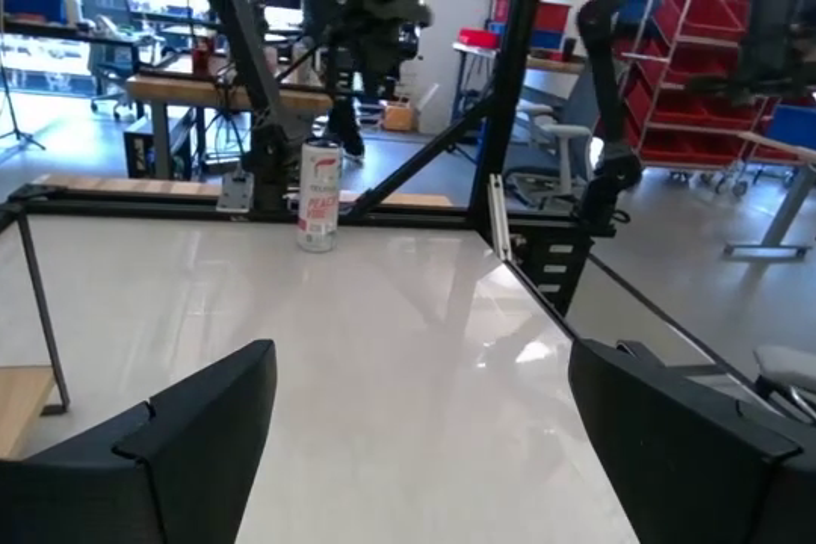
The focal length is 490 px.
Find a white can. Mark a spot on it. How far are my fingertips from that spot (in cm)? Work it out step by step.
Where the fingertips would meet: at (424, 362), depth ~ 11.0 cm
White can: at (319, 201), depth ~ 71.3 cm
Ahead = object depth - fingertip depth = 71.3 - 11.0 = 60.3 cm
Right of the fingertips ~ -9.6 cm
Down from the fingertips ~ -12.8 cm
Distance = sqrt(ahead**2 + right**2 + down**2) = sqrt(60.3**2 + (-9.6)**2 + (-12.8)**2) = 62.4 cm
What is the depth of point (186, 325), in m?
0.540
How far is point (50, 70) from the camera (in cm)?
366.1
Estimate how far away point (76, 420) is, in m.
0.404
